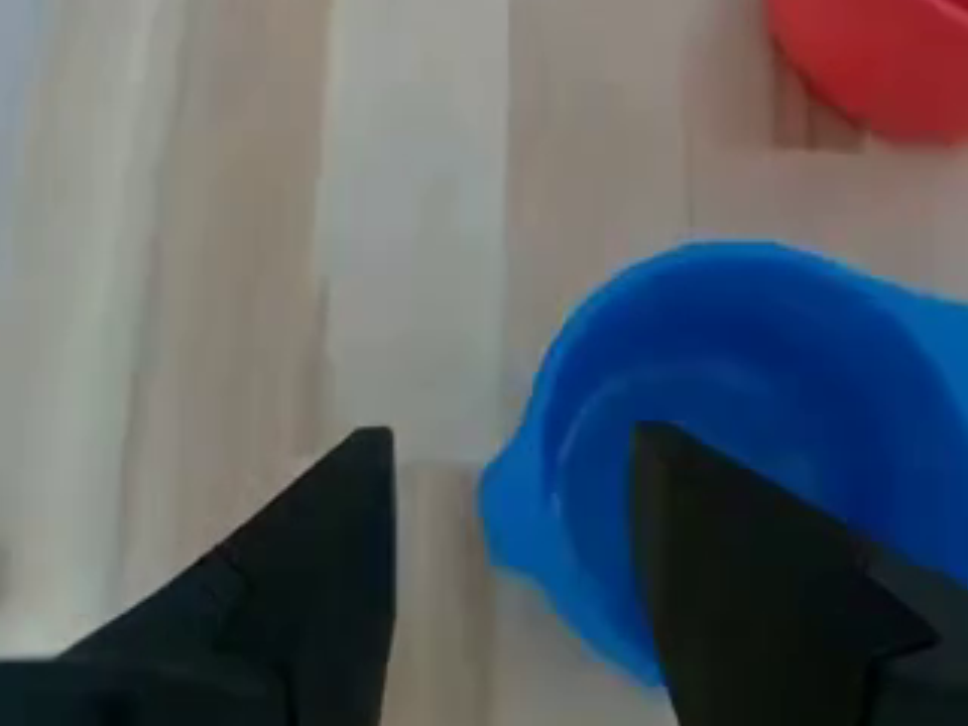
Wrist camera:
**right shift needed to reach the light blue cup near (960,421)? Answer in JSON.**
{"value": true}

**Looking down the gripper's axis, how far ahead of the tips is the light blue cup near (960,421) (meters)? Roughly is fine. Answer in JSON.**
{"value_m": 0.05}

